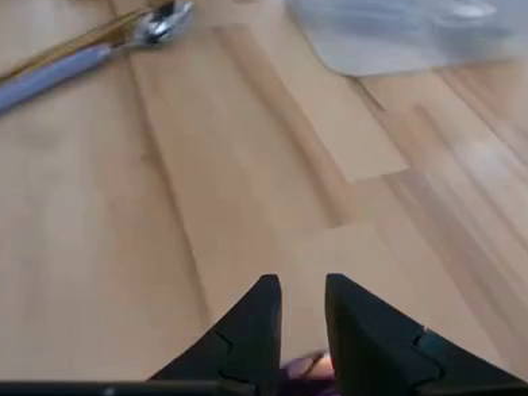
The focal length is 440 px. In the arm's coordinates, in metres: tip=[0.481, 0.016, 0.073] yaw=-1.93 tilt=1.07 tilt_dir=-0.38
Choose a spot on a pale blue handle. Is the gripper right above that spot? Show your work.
Pale blue handle: at (81, 58)
Spot straight below the gripper: (288, 379)
Error right in the image ≈ -0.129 m
Error up in the image ≈ 0.205 m
Image right, in the arm's axes = (cos(yaw), sin(yaw)) = (cos(-1.93), sin(-1.93)) = (-0.352, -0.936)
Image up, in the arm's axes = (-sin(yaw), cos(yaw)) = (0.936, -0.352)
Move = error right × image right + error up × image up = -0.129 × (-0.352, -0.936) + 0.205 × (0.936, -0.352) = (0.237, 0.049) m
Target = tip + move = (0.481, 0.016) + (0.237, 0.049) = (0.718, 0.065) m
Length of the move = √(0.237² + 0.049²) = 0.242 m
Lined up (within 0.02 m)? 0.242 ≥ 0.02, so no
